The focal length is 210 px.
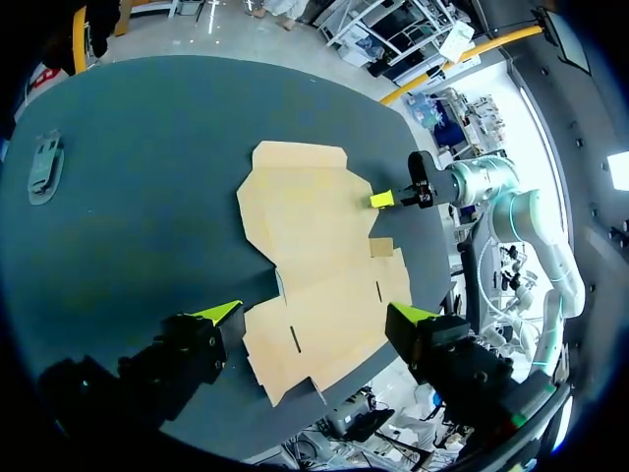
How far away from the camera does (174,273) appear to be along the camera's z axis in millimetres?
190

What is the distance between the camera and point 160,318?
168 mm

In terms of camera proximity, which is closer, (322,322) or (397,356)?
(322,322)

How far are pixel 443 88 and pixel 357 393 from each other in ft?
16.302

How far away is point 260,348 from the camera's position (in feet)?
0.720

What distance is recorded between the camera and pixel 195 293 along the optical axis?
0.655 ft

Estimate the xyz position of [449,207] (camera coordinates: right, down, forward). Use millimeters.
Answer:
(1507, -256, 1987)

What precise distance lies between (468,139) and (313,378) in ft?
14.738

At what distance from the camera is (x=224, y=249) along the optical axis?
0.759 ft

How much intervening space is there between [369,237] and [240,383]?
328mm

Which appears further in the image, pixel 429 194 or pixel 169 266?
pixel 429 194

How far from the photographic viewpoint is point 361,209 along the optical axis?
38.0 centimetres

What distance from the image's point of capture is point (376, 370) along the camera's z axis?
1.119 feet

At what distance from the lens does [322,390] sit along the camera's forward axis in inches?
10.33

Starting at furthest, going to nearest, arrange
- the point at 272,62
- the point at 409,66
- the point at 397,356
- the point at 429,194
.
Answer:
the point at 409,66 → the point at 272,62 → the point at 397,356 → the point at 429,194

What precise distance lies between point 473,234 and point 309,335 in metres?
1.397

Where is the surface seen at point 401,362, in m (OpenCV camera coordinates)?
(0.820, 1.266, 1.578)

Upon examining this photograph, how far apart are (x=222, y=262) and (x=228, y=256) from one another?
1.0 centimetres

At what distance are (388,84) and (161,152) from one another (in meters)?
3.824

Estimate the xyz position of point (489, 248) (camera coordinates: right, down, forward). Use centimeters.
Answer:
(167.5, 17.0, 147.6)

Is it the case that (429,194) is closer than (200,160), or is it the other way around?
(200,160)

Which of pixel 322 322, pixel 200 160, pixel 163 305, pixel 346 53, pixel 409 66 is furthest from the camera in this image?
pixel 409 66

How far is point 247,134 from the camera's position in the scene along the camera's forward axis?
10.84 inches
